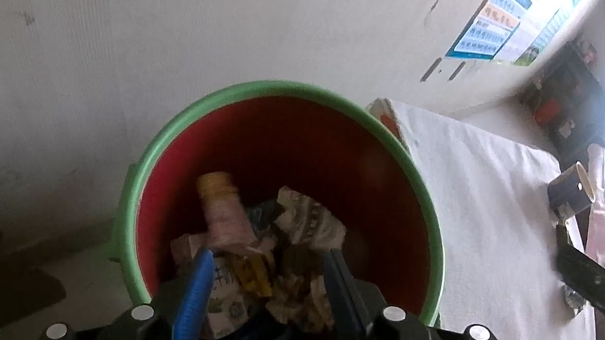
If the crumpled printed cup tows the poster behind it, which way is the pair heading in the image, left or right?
Left.

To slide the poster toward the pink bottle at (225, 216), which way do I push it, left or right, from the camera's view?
Left.

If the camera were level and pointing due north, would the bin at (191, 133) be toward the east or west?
West.

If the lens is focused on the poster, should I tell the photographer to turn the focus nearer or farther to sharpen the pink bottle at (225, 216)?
Nearer.

